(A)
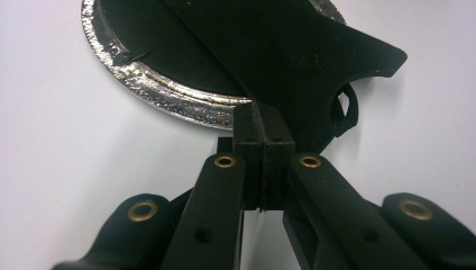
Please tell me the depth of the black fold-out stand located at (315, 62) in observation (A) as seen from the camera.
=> 4.2 inches
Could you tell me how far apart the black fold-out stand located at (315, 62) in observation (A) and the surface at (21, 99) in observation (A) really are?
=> 5.8 inches
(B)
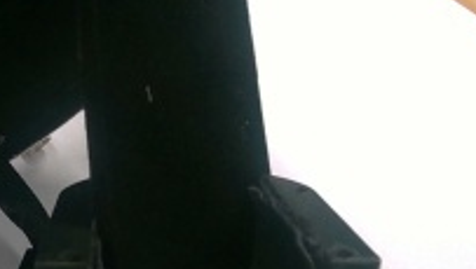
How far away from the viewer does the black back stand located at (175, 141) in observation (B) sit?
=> 3.5 inches
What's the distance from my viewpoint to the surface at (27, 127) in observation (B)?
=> 5.3 inches
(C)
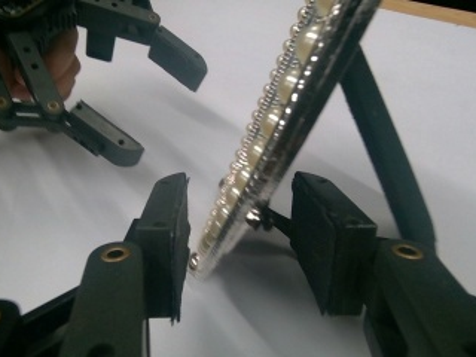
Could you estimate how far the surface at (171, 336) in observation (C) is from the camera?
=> 5.7 inches
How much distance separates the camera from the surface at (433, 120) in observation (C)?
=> 9.7 inches
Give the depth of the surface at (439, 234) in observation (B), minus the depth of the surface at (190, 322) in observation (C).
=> 2.7 inches
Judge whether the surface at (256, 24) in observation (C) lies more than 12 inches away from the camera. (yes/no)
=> yes
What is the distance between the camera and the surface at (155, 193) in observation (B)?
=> 3.3 inches
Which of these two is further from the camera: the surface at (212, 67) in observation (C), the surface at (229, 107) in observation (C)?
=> the surface at (212, 67) in observation (C)
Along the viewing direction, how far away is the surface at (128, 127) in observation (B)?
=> 3.3 inches
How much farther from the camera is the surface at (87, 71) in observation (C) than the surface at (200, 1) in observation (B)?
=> 9.6 inches
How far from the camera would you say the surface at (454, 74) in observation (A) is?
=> 4.9 inches
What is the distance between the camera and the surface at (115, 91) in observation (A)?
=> 4.9 inches
